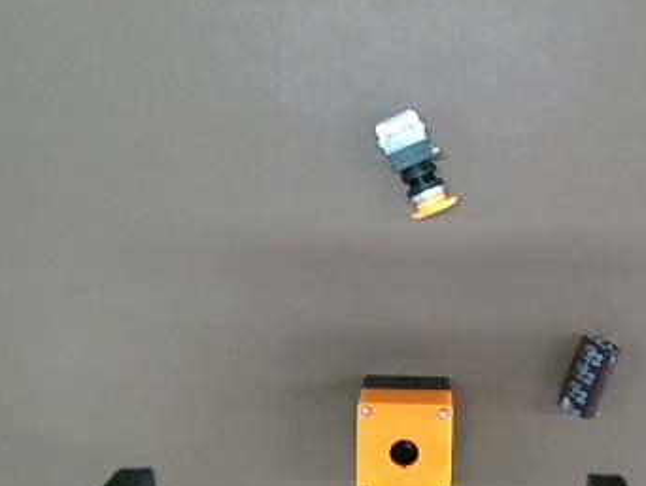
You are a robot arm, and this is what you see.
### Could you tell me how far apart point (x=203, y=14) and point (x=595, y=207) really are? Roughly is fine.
roughly 13 inches

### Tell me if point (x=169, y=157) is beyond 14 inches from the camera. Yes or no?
yes

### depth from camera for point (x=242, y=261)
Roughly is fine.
roughly 24 inches

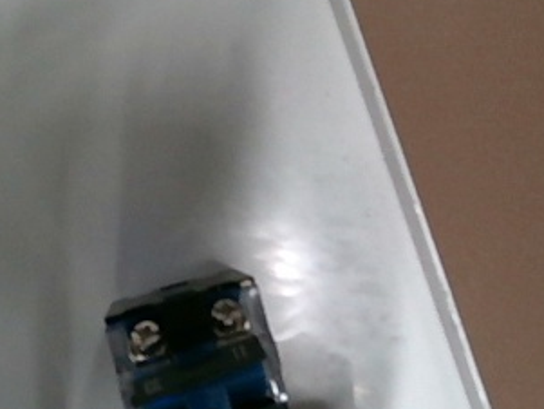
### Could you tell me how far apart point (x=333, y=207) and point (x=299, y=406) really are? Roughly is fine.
roughly 2 inches

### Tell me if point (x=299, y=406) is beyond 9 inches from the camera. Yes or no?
no

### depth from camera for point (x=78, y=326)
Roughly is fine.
roughly 6 inches

